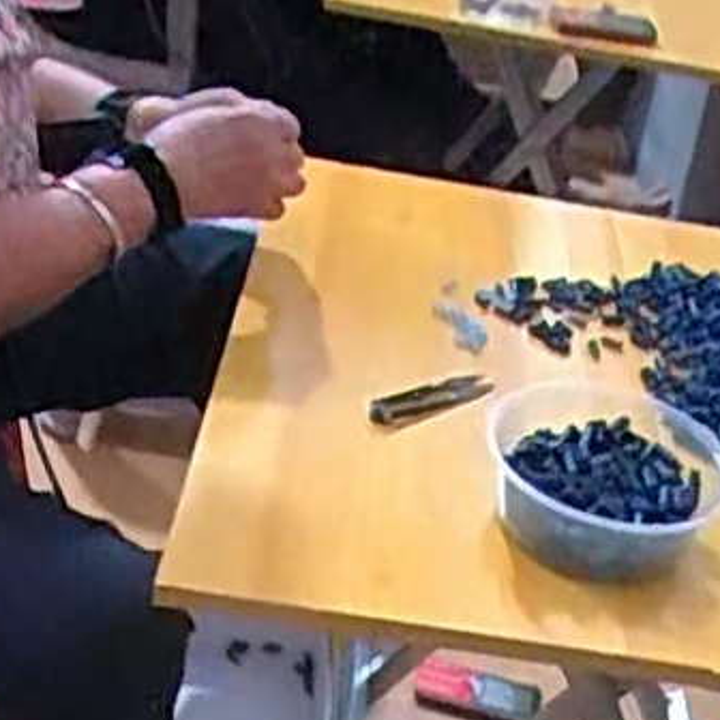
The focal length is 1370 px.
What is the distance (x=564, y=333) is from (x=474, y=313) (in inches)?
2.85

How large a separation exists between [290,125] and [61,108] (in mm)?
247

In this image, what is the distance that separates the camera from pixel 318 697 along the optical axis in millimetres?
1322

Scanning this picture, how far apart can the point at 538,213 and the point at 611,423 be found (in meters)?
0.34

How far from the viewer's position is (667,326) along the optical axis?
3.428 ft

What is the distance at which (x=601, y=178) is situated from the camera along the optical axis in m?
2.41

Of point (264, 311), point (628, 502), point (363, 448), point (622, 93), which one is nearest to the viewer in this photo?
point (628, 502)

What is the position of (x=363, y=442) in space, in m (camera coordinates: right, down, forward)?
(0.002, 0.054, 0.898)

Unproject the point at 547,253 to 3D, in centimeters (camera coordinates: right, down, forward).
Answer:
(15.5, -8.7, 113.5)

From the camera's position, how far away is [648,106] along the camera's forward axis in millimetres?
2636

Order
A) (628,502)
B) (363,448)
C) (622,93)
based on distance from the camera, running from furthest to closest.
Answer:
(622,93), (363,448), (628,502)

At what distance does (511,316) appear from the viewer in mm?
1052

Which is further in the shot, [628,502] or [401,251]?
[401,251]

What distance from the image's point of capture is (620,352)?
1.02 m

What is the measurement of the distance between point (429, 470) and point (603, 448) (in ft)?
0.40

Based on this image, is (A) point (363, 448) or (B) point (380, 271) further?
(B) point (380, 271)

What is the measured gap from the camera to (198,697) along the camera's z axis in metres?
1.36

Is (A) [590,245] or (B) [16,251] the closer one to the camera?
(B) [16,251]

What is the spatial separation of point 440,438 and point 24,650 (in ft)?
1.15

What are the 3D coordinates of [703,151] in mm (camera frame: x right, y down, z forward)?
(622, -376, 2488)

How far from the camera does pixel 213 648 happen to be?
1416 mm

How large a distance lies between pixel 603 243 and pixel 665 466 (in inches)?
14.47

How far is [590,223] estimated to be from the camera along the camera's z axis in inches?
45.52
